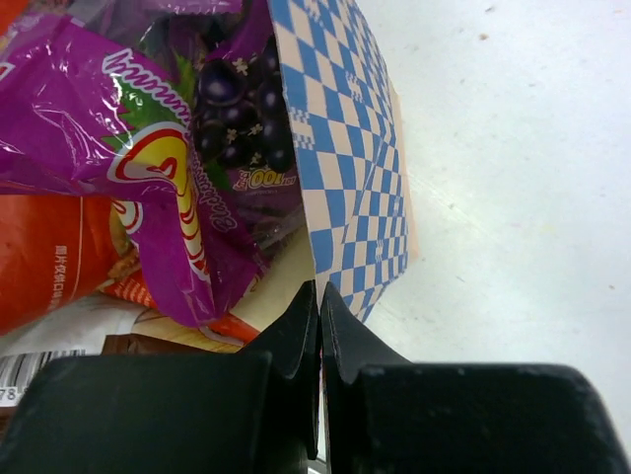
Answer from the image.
<question>Between the surface at column 589, row 105 and the surface at column 302, row 453, what's closest to the camera?</question>
<answer>surface at column 302, row 453</answer>
<question>how far is the surface at column 411, row 150 from the surface at column 18, row 70 in real life
Report lengths in cm. Round it. Number only.</question>
<answer>34</answer>
<question>farther from camera: the surface at column 423, row 70 or the surface at column 48, row 106?</question>
<answer>surface at column 423, row 70</answer>
<question>Can you tell if the surface at column 358, row 154 is more than 20 centimetres away from the camera? Answer yes or no.</question>
<answer>no</answer>
<question>How far into the scene is the surface at column 411, row 150, counting from the camera in cm? Round it. Number only.</question>
<answer>41</answer>
<question>Calculate the distance from the surface at column 423, row 70 to the surface at column 302, row 453. Report lengths in cm. Round it. Number only.</question>
<answer>41</answer>
<question>Looking at this photo, what's the depth of the surface at column 18, row 70 in cm? Round it. Number only.</question>
<answer>14</answer>
